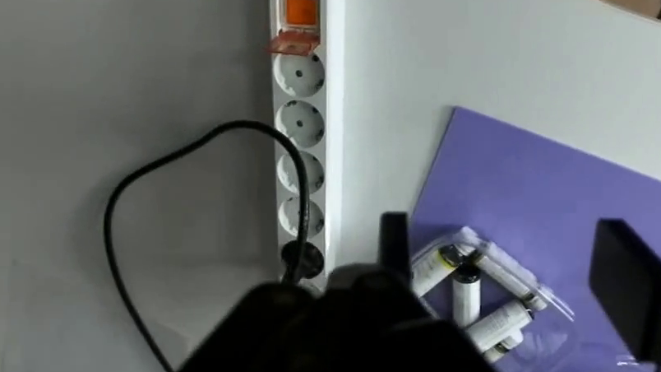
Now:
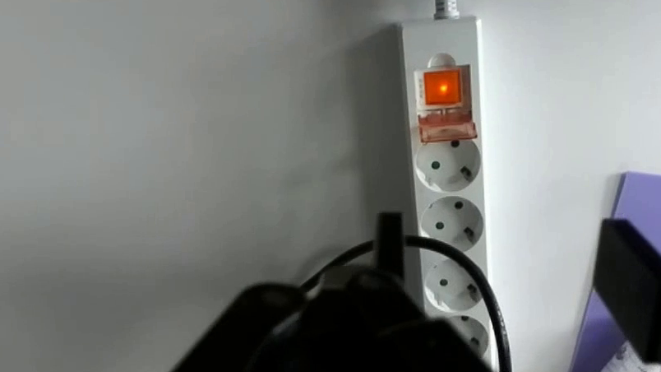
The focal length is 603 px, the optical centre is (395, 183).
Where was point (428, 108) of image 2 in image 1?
[289, 25]
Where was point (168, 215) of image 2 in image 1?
[101, 70]
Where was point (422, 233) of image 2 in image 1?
[278, 126]
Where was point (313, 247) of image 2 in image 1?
[208, 120]
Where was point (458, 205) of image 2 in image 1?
[314, 109]
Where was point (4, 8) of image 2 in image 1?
out of view
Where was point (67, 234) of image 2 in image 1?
[27, 69]
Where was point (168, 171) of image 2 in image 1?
[102, 35]
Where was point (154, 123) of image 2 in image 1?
out of view
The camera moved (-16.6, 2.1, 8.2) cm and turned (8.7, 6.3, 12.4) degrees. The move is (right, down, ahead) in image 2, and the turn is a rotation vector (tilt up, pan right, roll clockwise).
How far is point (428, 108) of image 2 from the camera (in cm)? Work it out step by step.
Same point in image 1: (289, 25)
Lens distortion: small
With the camera's turn undone = (289, 25) rotated by (-8.7, -6.3, -12.4) degrees = (201, 150)
Disparity in x = 201 − 428 = -227 px
Pixels from centre = 201 − 395 = -194 px
Depth = (focal length × move right − pixels from centre × move ahead) ÷ disparity = (603 × (-16.6) − (-194) × 8.2) ÷ (-227) = (-10009.8 − (-1590.8)) ÷ (-227) = -8419 ÷ (-227) = 37.1 cm
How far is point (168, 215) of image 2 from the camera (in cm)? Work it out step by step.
Same point in image 1: (101, 70)
Lens distortion: small
With the camera's turn undone = (101, 70) rotated by (-8.7, -6.3, -12.4) degrees = (9, 234)
Disparity in x = 9 − 168 = -159 px
Pixels from centre = 9 − 395 = -386 px
Depth = (focal length × move right − pixels from centre × move ahead) ÷ disparity = (603 × (-16.6) − (-386) × 8.2) ÷ (-159) = (-10009.8 − (-3165.2)) ÷ (-159) = -6844.6 ÷ (-159) = 43.0 cm
